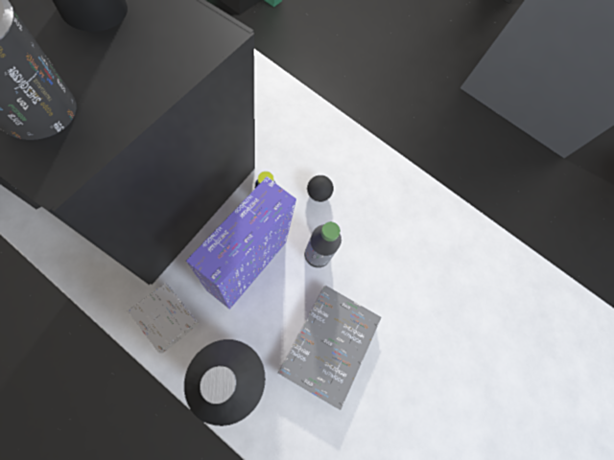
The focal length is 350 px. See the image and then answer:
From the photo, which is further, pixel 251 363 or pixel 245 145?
pixel 245 145

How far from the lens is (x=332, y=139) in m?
0.799

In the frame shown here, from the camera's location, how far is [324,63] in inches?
73.86

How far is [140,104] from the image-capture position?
0.380 meters

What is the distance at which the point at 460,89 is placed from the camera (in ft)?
6.375

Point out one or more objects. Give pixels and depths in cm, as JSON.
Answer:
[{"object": "book", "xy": [330, 347], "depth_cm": 60.1}, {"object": "bottle", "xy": [224, 382], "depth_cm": 30.8}, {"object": "ball", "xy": [319, 188], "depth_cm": 68.8}, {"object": "box", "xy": [244, 242], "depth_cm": 47.2}]

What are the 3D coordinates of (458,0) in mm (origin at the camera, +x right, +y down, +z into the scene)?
(975, -1483, 2229)

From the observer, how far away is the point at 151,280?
2.010 ft

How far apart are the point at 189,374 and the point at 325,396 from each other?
28.6 cm

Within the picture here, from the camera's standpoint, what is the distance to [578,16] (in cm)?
140.1

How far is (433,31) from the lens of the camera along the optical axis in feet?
6.857

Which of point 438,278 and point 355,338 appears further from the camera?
point 438,278

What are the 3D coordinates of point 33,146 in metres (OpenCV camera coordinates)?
(-0.274, -0.084, 0.345)

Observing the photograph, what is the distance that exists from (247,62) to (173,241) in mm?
316

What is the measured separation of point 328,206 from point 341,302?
0.210 meters

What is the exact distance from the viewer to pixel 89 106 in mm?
370

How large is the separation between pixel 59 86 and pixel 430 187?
0.693 m

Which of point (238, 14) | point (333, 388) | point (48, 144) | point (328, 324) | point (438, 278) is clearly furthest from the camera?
point (238, 14)
